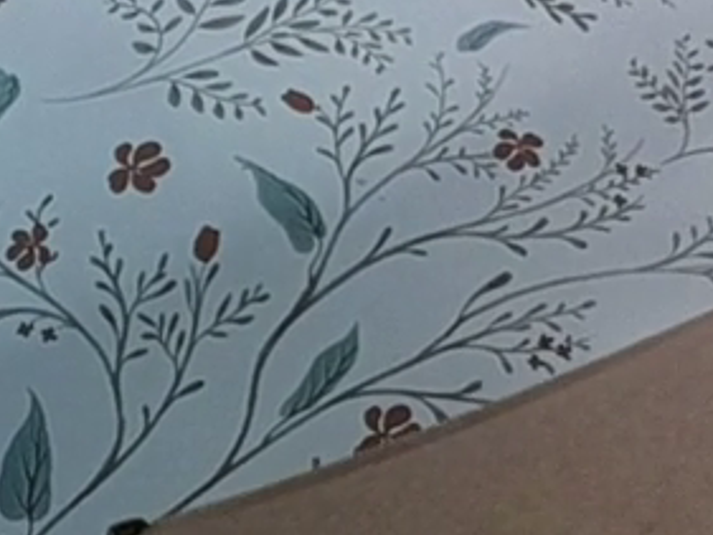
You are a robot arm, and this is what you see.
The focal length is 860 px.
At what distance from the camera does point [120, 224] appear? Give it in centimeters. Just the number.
21.9
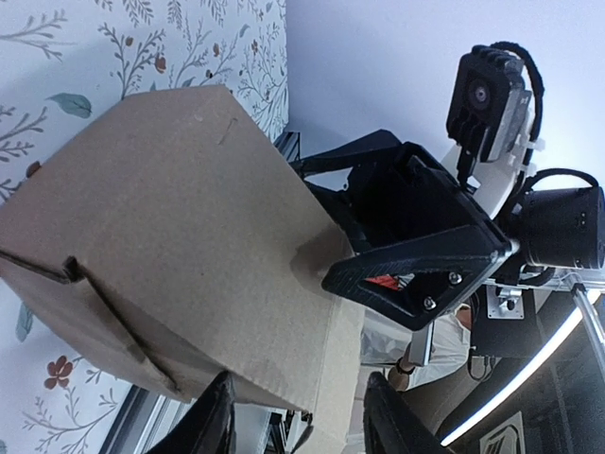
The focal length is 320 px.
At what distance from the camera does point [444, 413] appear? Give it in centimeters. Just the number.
378.6
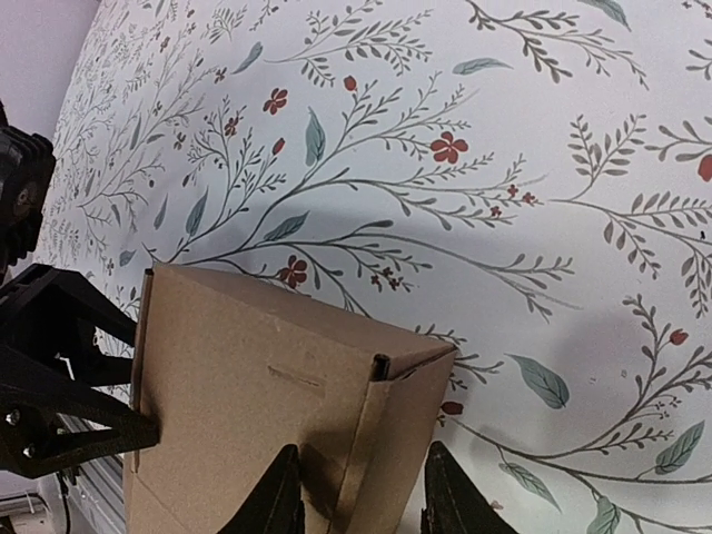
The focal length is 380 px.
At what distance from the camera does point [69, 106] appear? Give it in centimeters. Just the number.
44.9
